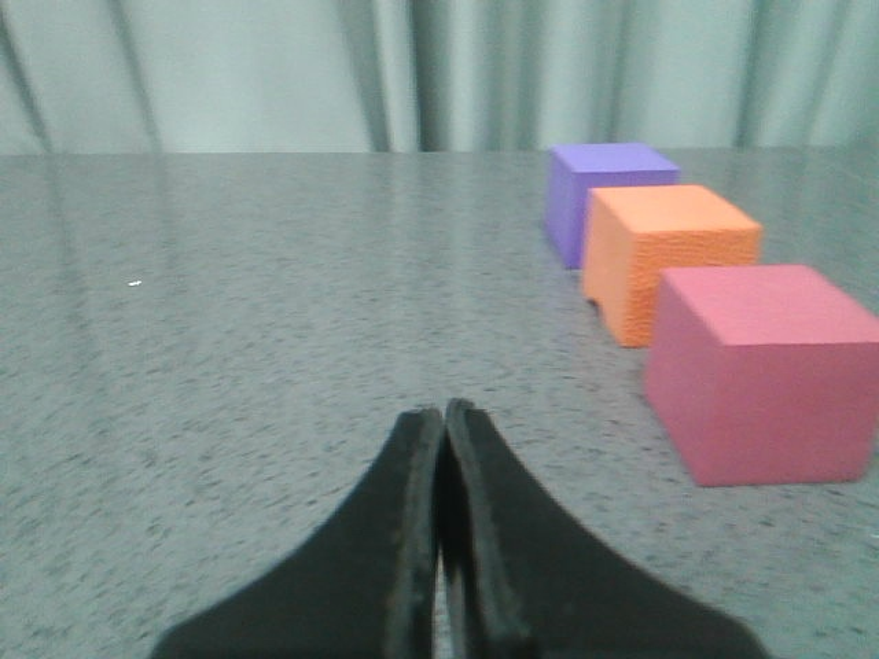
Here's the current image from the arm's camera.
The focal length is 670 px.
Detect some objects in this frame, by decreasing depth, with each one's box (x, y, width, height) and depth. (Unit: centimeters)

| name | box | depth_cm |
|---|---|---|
| purple block | [545, 143, 135, 125] | 38.2 |
| orange block | [582, 185, 180, 162] | 29.9 |
| pink block | [644, 265, 235, 221] | 21.9 |

